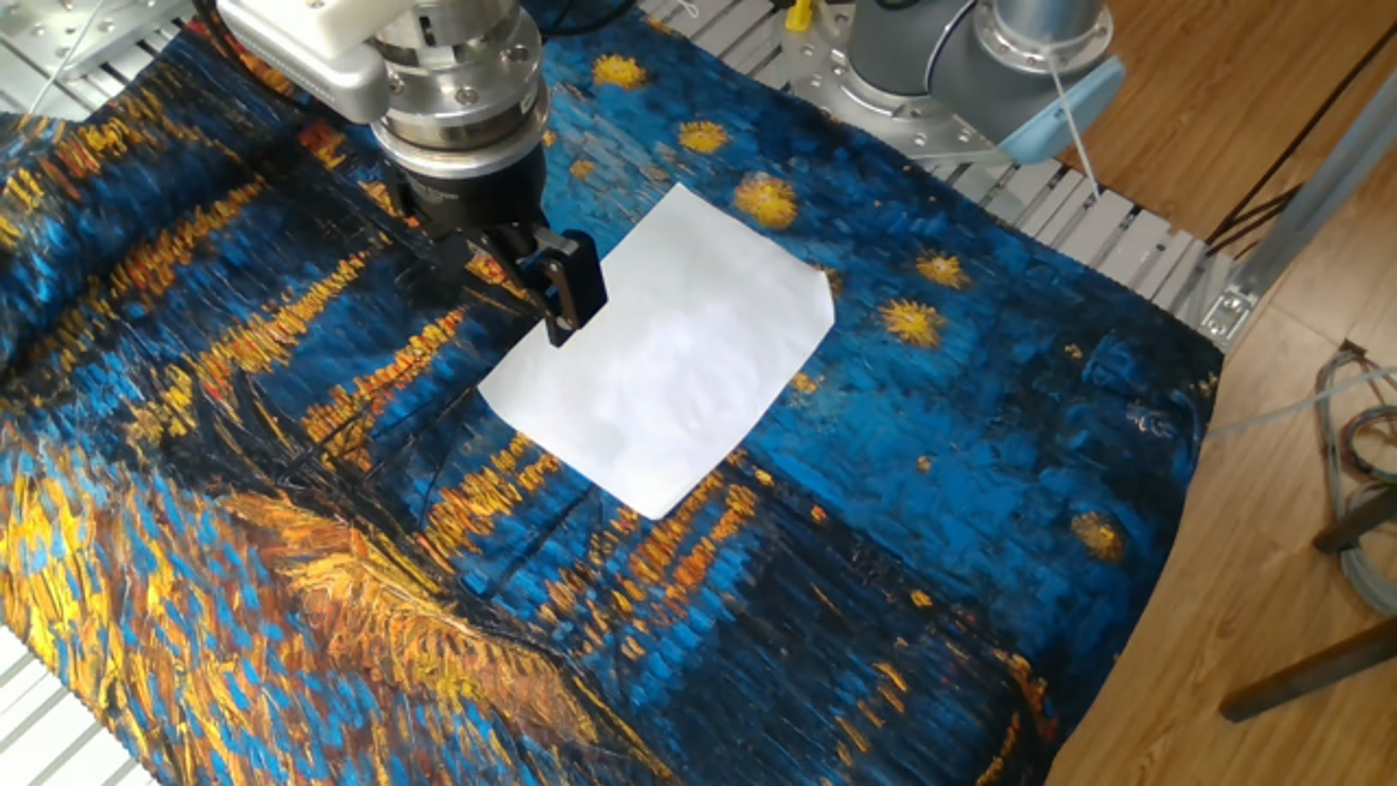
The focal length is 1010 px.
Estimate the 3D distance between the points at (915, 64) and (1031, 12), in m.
0.154
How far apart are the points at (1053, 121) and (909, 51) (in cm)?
15.5
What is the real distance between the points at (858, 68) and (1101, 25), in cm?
25.7
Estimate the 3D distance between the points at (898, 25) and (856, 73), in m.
0.089
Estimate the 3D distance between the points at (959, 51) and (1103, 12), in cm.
13.5
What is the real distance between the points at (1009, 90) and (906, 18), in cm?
12.7
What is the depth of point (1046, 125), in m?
0.859
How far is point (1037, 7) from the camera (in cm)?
78.4
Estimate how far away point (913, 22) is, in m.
0.915
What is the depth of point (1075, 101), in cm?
84.4
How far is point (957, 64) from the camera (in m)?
0.898
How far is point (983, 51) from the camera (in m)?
0.852
